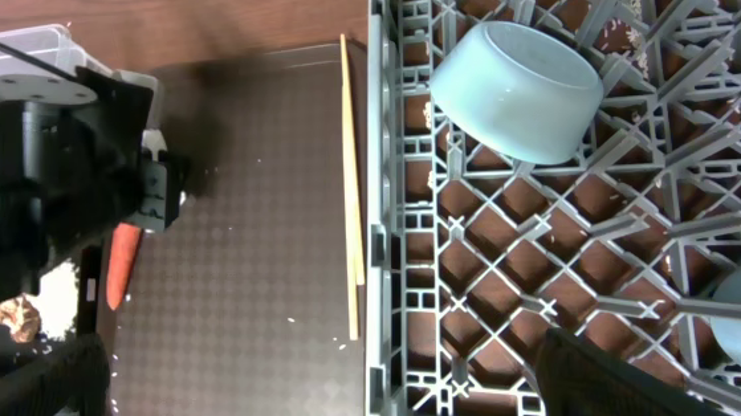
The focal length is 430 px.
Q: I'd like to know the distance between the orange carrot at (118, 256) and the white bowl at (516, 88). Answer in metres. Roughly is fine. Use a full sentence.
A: The vector from the orange carrot at (118, 256) to the white bowl at (516, 88) has a length of 0.40 metres.
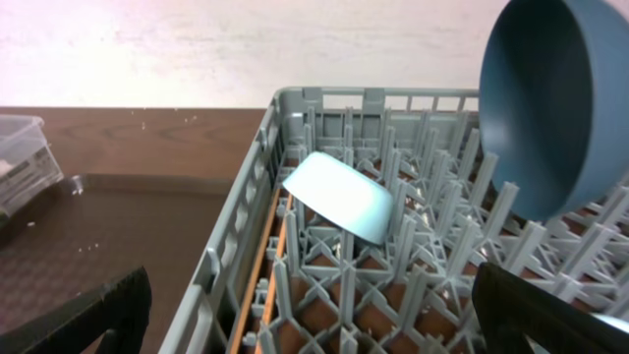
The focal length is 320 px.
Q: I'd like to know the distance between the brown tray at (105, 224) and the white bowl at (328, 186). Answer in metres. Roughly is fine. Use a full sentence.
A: The vector from the brown tray at (105, 224) to the white bowl at (328, 186) has a length of 0.31 metres.
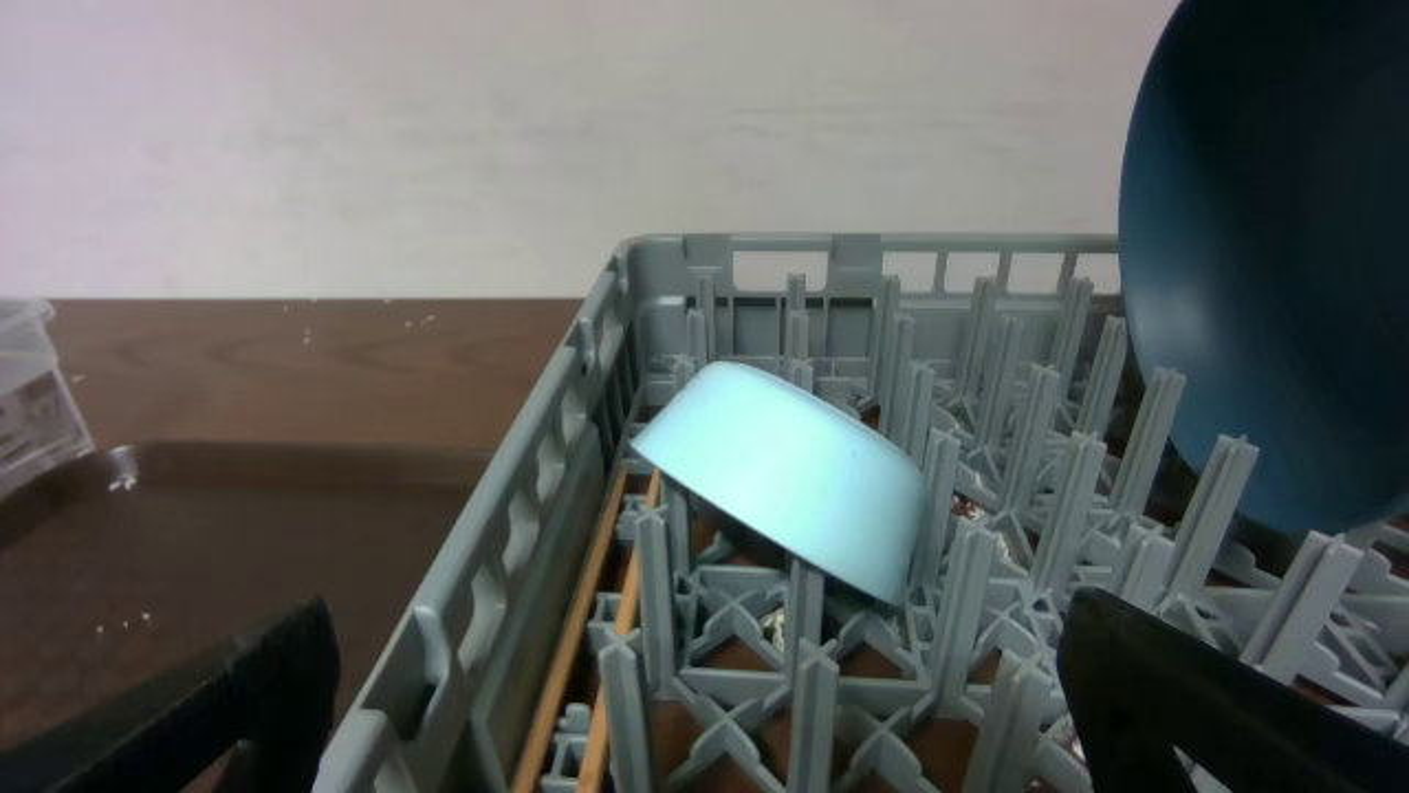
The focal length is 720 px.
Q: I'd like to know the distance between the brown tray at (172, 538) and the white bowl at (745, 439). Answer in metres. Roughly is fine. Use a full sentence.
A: The vector from the brown tray at (172, 538) to the white bowl at (745, 439) has a length of 0.32 metres.
